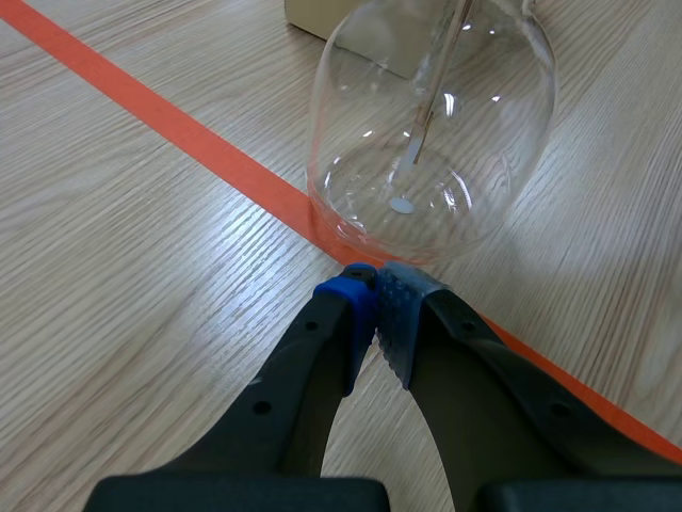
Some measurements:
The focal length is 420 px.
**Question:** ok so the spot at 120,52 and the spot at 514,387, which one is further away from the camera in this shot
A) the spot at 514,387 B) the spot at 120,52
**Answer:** B

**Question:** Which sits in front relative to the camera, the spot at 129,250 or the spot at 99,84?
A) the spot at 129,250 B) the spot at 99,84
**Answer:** A

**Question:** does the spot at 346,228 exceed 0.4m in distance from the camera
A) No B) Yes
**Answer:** A

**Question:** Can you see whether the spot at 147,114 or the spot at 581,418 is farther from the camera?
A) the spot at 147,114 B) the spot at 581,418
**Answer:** A

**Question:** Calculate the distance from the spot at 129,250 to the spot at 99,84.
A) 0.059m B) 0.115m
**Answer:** B

